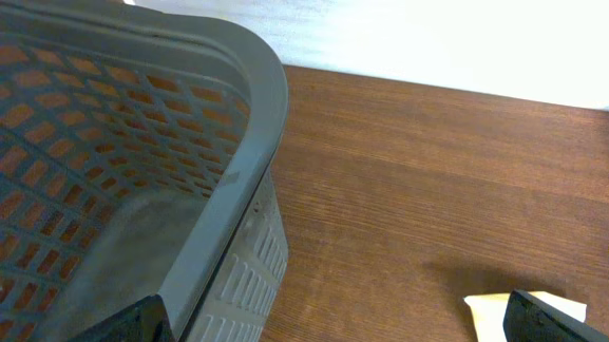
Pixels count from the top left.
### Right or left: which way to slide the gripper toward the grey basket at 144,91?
left

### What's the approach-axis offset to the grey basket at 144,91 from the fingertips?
20.1 cm

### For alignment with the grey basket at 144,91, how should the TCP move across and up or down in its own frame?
15.1 cm to the left, then 2.5 cm up

